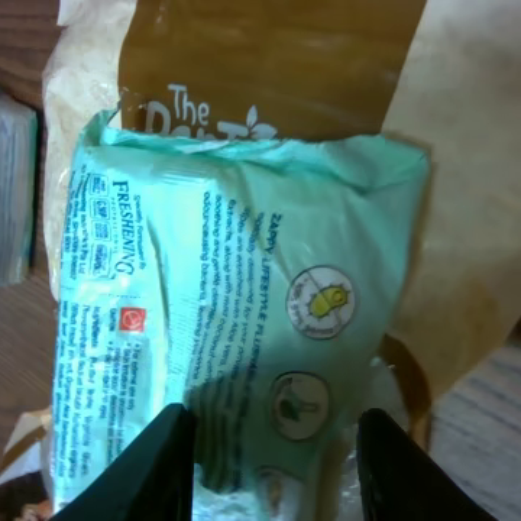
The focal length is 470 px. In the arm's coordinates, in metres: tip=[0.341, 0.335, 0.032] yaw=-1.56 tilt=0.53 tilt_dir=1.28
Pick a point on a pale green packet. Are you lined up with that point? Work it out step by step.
Pale green packet: pixel (236, 253)
Going straight down, the gripper lands at: (287, 430)
Offset right in the image ≈ -0.009 m
Offset up in the image ≈ 0.037 m
Image right, in the arm's axes = (cos(yaw), sin(yaw)) = (cos(-1.56), sin(-1.56)) = (0.011, -1.000)
Image up, in the arm's axes = (-sin(yaw), cos(yaw)) = (1.000, 0.011)
Move = offset right × image right + offset up × image up = -0.009 × (0.011, -1.000) + 0.037 × (1.000, 0.011) = (0.037, 0.009) m
Target = tip + move = (0.341, 0.335) + (0.037, 0.009) = (0.378, 0.344) m
Distance to move = √(0.037² + 0.009²) = 0.038 m
Lined up (within 0.02 m)? 0.038 ≥ 0.02, so no
